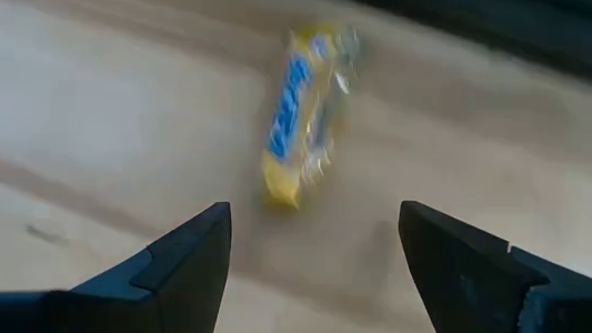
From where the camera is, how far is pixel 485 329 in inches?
2.77

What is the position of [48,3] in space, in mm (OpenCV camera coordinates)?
(-84, -55, 118)

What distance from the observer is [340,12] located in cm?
11.3

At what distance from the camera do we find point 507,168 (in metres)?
0.116

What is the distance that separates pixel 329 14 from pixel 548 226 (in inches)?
3.83

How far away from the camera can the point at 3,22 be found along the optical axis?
0.120 metres

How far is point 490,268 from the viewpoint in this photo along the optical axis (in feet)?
0.225

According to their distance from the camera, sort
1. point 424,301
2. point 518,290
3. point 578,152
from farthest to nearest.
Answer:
point 578,152 → point 424,301 → point 518,290

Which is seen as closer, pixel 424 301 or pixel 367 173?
pixel 424 301

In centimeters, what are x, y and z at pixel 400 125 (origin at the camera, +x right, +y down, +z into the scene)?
(3.3, -1.3, 11.6)

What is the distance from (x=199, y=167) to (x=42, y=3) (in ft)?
0.253

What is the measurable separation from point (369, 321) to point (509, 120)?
3.12 inches

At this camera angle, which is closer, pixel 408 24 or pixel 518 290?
pixel 518 290

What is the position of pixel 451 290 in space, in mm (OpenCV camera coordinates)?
(34, 27, 81)

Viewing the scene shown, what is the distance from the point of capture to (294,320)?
124 mm

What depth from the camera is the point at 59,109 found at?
0.122 meters

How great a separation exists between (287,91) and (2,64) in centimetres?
10.0

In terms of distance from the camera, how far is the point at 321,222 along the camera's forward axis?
12.1 cm

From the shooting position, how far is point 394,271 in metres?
0.121

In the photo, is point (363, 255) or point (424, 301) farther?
point (363, 255)

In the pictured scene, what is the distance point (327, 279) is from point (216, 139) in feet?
0.196

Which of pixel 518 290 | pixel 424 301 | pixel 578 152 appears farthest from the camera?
pixel 578 152
